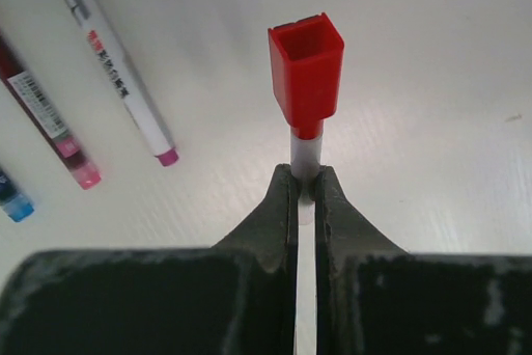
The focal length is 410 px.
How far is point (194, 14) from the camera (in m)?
0.176
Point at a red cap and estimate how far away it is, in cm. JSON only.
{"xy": [306, 48], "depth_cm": 8.7}
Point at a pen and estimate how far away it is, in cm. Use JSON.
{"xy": [19, 81], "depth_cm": 16.6}
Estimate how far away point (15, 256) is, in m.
0.203
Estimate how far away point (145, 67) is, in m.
0.181
